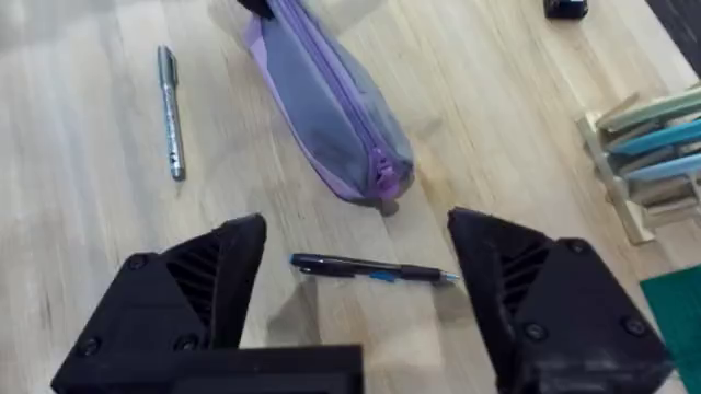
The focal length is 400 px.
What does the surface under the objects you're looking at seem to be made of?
It seems to be made of light-coloured wood.
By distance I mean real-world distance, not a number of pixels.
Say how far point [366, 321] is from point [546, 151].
around 23.2 centimetres
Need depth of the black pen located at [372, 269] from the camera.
around 34.1 centimetres
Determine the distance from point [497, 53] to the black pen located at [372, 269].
around 25.9 centimetres
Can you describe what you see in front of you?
I see a light wooden surface with a grey and purple zippered pouch, a silver marker and a black pen with blue accents. The two black fingers of my gripper are on either side of the pen. At the right are a wooden rack holding some blue and pale pieces, and part of a green item at the edge.
